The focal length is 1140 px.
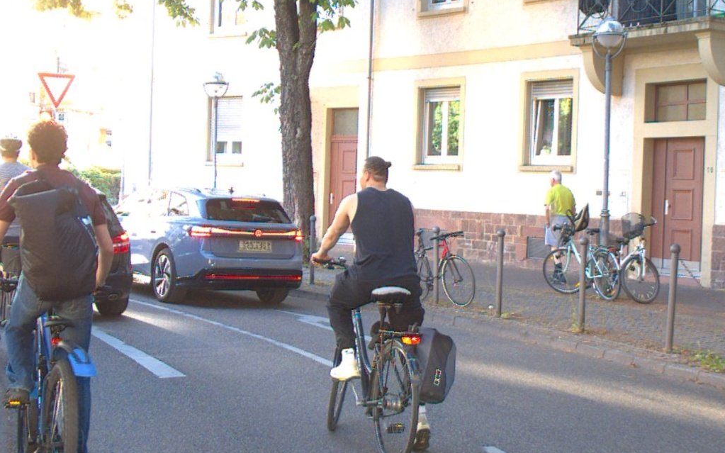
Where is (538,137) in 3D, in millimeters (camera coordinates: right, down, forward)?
(3367, -1609, 21657)

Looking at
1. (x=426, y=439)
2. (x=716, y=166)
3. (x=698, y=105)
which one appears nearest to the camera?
(x=426, y=439)

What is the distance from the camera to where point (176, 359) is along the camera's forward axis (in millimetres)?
10606

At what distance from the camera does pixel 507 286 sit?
17.7 m

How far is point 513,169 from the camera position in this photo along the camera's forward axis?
21.9m

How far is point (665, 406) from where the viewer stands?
8.70 m

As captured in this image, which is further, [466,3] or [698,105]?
[466,3]

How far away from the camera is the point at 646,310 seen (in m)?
14.6

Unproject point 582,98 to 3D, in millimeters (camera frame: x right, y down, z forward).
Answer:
(3968, -2193, 20450)

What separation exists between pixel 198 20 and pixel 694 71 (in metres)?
10.2

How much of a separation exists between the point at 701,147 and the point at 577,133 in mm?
2613

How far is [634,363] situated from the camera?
435 inches

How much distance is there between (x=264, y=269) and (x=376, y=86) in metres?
10.5

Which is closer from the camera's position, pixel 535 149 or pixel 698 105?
pixel 698 105

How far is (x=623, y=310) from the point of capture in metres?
14.7

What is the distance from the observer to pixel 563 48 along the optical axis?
20824mm

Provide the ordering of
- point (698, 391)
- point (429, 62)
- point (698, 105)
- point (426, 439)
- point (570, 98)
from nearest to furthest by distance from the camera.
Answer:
point (426, 439), point (698, 391), point (698, 105), point (570, 98), point (429, 62)

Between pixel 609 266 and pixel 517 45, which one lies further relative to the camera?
pixel 517 45

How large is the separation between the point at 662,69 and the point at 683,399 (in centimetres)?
1084

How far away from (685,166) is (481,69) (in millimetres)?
5222

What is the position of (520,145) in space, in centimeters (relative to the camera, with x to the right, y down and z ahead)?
(302, -146, 2171)

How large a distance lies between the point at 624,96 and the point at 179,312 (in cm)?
926

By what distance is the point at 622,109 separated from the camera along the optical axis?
64.5 feet
